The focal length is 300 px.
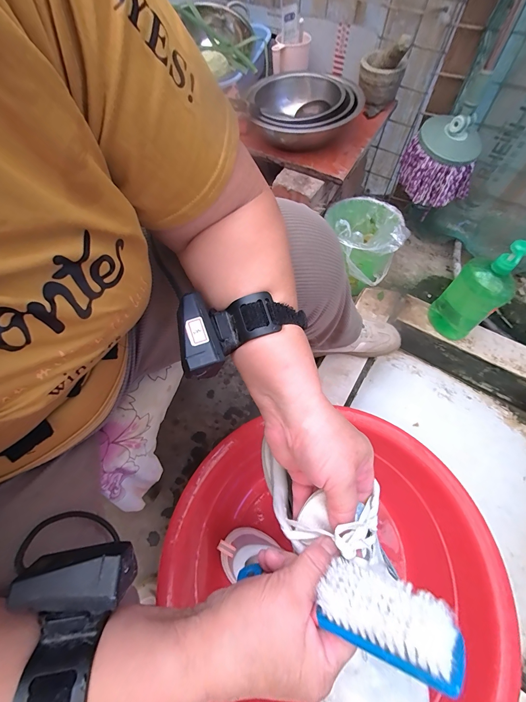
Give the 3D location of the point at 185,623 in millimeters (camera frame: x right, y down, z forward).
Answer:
(-49, 172, 189)

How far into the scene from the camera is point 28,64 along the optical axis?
0.119m

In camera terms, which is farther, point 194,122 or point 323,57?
point 323,57

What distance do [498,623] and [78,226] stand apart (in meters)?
0.598

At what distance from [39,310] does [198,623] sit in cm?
21.4

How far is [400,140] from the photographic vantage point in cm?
94.1

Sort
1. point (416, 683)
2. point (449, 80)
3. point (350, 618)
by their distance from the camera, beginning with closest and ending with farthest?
1. point (350, 618)
2. point (416, 683)
3. point (449, 80)

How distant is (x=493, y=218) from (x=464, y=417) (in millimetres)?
611

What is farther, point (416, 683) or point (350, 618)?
point (416, 683)

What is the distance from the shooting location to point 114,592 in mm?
188

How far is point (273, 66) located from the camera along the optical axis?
0.855 m

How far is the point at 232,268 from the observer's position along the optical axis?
25.2cm

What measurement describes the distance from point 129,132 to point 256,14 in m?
1.032

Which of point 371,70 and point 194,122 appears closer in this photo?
point 194,122

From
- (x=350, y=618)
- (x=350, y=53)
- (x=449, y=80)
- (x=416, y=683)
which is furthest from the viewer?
(x=350, y=53)

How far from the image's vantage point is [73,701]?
16.0cm

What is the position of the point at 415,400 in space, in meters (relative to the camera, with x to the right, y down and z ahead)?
(0.411, 0.132, 0.804)

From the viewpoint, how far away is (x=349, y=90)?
0.745 m

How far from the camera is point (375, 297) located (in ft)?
2.672

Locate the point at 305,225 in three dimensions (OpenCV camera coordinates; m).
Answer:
(0.052, -0.155, 0.368)

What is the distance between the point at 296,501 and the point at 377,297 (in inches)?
26.85

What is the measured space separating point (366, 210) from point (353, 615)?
92.0cm

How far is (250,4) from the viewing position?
808 millimetres
